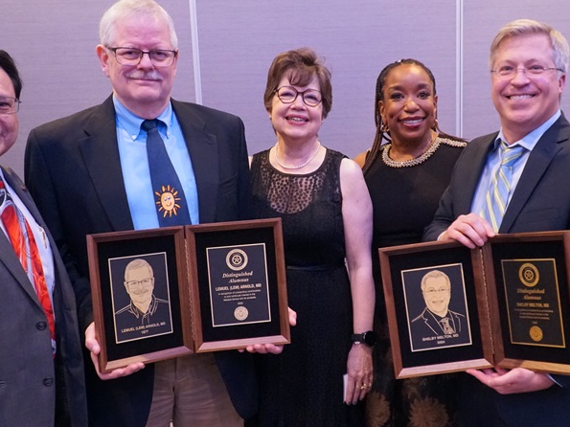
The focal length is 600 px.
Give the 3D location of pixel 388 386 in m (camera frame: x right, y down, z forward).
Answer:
(0.37, 0.61, 2.09)

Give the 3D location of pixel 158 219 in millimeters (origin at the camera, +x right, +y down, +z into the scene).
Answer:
(-372, 19, 1822)

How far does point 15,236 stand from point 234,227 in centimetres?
57

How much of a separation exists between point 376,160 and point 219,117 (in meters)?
0.70

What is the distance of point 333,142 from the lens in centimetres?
354

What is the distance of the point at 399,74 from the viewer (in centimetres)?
231

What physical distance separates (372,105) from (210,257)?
2.05m

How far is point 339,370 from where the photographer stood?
2.04 m

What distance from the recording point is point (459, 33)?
3358 millimetres

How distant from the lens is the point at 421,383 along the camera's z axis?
6.70 ft

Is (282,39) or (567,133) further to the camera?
(282,39)

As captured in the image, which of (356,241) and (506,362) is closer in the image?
(506,362)

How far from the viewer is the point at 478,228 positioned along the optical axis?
60.4 inches

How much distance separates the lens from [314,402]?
2020mm

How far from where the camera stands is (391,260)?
1617 mm

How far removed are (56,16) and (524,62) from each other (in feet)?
8.90

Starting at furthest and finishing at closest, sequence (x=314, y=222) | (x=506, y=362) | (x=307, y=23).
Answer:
(x=307, y=23), (x=314, y=222), (x=506, y=362)

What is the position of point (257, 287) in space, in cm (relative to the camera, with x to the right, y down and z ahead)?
(-8, 21, 174)

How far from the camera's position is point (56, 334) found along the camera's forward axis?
1714 millimetres

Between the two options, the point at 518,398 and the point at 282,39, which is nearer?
the point at 518,398

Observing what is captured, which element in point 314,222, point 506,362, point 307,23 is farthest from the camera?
point 307,23

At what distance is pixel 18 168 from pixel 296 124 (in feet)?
7.42

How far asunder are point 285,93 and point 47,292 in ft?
3.17
